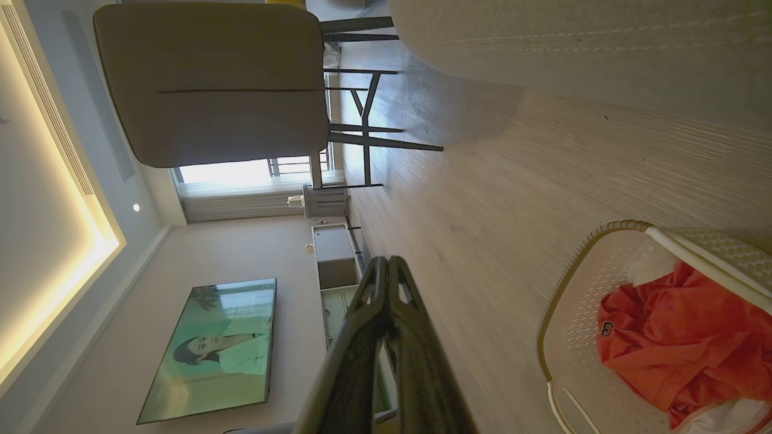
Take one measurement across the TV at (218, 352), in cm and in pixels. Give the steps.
Real size ≈ 82.5 cm
Edges: (166, 348), (270, 356)
Size in the image = sqrt((270 - 166)^2 + (356 - 348)^2) = 104 px
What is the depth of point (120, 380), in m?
2.09
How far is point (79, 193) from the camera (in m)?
2.75
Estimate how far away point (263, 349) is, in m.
2.27
